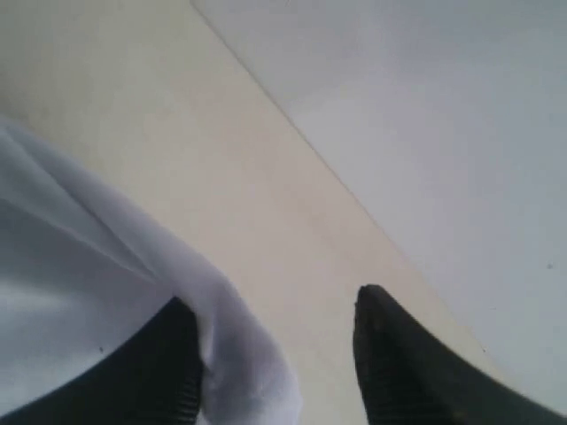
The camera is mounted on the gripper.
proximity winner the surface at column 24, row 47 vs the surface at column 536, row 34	the surface at column 536, row 34
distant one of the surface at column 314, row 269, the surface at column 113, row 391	the surface at column 314, row 269
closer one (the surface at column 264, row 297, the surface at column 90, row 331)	the surface at column 90, row 331
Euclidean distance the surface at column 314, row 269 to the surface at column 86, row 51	15.8 cm
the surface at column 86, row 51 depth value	20.4 cm
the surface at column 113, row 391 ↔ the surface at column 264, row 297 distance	15.6 cm
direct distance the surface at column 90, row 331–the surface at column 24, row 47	12.3 cm
